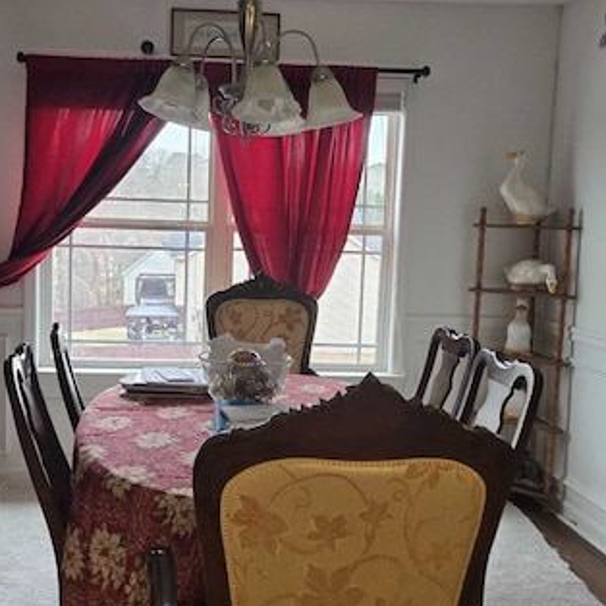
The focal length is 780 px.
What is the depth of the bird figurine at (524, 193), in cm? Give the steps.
Edges: (507, 152), (542, 220)
Actual size ≈ 36.4 cm
Size in pixels = sqrt((542 - 507)^2 + (220 - 152)^2) = 76 px
Distance from the camera = focal length * actual size / size in pixels = 780 * 36.4 / 76 = 373.6 cm
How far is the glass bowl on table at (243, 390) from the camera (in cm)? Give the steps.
Edges: (244, 348), (244, 428)
Actual size ≈ 22.4 cm
Size in pixels = 428 - 348 = 80 px
Distance from the camera = focal length * actual size / size in pixels = 780 * 22.4 / 80 = 218.4 cm
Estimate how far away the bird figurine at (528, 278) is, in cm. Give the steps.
Edges: (505, 272), (558, 280)
Actual size ≈ 26.0 cm
Size in pixels = sqrt((558 - 505)^2 + (280 - 272)^2) = 54 px
Distance from the camera = focal length * actual size / size in pixels = 780 * 26.0 / 54 = 375.6 cm
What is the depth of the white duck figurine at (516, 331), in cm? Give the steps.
Edges: (520, 297), (517, 358)
Actual size ≈ 29.5 cm
Size in pixels = sqrt((520 - 517)^2 + (358 - 297)^2) = 61 px
Distance from the camera = focal length * actual size / size in pixels = 780 * 29.5 / 61 = 377.2 cm
